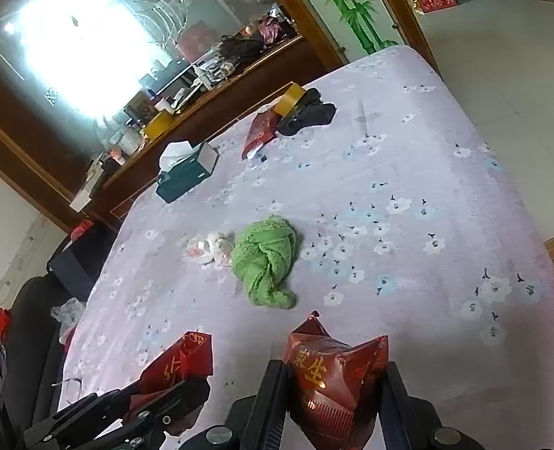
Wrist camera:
Operator: Let me know the depth of the red plastic bag at [181, 358]. I need it in centimeters.
Robot: 20.4 centimetres
Operator: Let me know the depth of the dark red snack packet at [334, 387]. I need it in centimeters.
Robot: 9.6 centimetres
Operator: Let me know the depth of point [356, 242]. I need it in centimeters.
Robot: 34.7 centimetres
Operator: Let me know the depth of point [507, 403]. I need it in centimeters.
Robot: 15.9 centimetres
Operator: Let me know the depth of point [419, 329]. I need it in centimeters.
Robot: 24.1 centimetres
Operator: Let me know the depth of point [298, 61]. I need it in centimeters.
Robot: 92.8 centimetres
Operator: I want to know how far the red plastic bag at [181, 358] is from point [419, 329]. I need it in centimeters.
Robot: 17.8 centimetres
